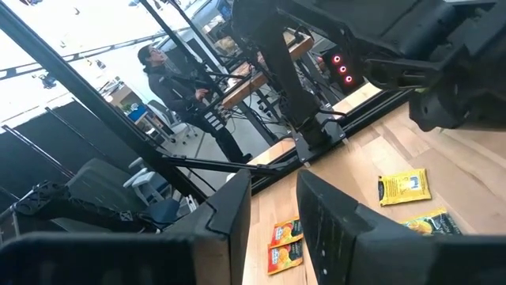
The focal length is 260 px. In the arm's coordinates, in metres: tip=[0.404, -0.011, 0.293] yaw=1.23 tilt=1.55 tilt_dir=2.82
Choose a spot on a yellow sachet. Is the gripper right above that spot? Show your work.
Yellow sachet: pixel (403, 187)
Spot straight below the gripper: below the image
Error right in the image ≈ 0.085 m
Error up in the image ≈ 0.267 m
Image right, in the arm's axes = (cos(yaw), sin(yaw)) = (cos(1.23), sin(1.23)) = (0.334, 0.942)
Image up, in the arm's axes = (-sin(yaw), cos(yaw)) = (-0.942, 0.334)
Move = error right × image right + error up × image up = 0.085 × (0.334, 0.942) + 0.267 × (-0.942, 0.334) = (-0.223, 0.169) m
Goal = tip + move = (0.404, -0.011) + (-0.223, 0.169) = (0.181, 0.158) m
Length of the move = √((-0.223)² + 0.169²) = 0.280 m
Lined up (within 0.02 m)? 0.280 ≥ 0.02, so no
